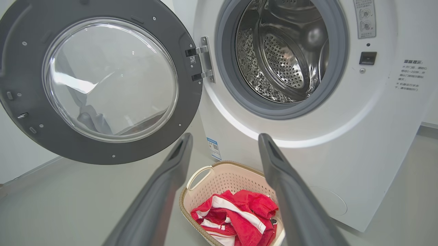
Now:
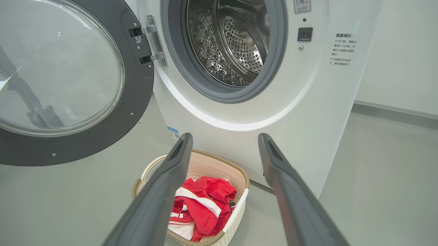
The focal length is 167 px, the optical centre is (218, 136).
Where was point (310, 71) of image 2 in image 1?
[372, 93]
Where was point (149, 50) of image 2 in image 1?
[200, 68]
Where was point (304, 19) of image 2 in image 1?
[368, 44]
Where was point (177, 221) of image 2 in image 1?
[219, 233]
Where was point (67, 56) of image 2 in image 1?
[134, 74]
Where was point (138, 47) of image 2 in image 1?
[191, 66]
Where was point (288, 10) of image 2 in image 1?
[350, 35]
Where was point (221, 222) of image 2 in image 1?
[263, 239]
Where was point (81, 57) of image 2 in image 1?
[145, 75]
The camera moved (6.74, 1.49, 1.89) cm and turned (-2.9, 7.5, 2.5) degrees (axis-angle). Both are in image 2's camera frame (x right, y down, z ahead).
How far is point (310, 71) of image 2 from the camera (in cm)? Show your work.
Same point in image 1: (372, 93)
Lens distortion: too large to triangulate
Depth ≈ 30.6 cm
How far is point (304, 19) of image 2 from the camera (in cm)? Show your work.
Same point in image 1: (368, 44)
Lens distortion: too large to triangulate
Depth ≈ 27.3 cm
